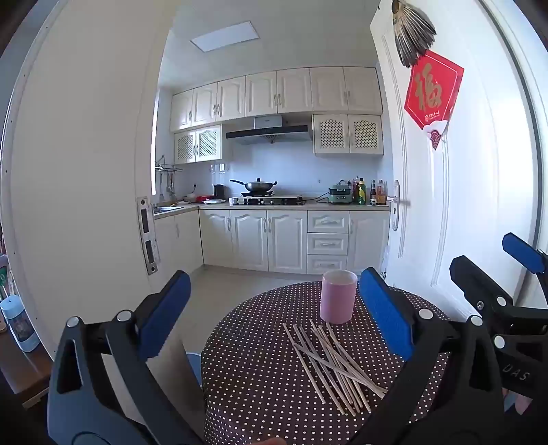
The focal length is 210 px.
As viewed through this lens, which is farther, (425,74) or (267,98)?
(267,98)

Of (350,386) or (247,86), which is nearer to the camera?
(350,386)

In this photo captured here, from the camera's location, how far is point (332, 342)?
35.7 centimetres

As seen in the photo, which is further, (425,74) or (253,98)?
(253,98)

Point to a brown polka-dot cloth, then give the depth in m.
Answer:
[260,377], 0.274 m

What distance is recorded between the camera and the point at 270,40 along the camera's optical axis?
56.12 inches

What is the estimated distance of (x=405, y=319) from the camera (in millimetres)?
64

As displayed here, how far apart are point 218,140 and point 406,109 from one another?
2.095 metres

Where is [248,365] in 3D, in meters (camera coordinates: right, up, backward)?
(-0.047, -0.273, -0.302)

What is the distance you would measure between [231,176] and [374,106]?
1887mm

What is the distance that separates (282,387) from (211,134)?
255.7 cm

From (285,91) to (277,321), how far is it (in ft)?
7.151

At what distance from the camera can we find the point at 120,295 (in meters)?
0.244

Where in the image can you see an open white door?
(462, 205)

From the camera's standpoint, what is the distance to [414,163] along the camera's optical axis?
0.734 meters

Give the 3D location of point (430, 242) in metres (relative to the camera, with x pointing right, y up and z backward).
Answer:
(0.564, -0.113, -0.616)

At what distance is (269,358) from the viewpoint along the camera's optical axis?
32.3cm

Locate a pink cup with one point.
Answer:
[337, 296]

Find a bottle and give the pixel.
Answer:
(19,325)

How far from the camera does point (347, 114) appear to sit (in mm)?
1978

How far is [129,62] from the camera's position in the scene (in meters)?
0.221
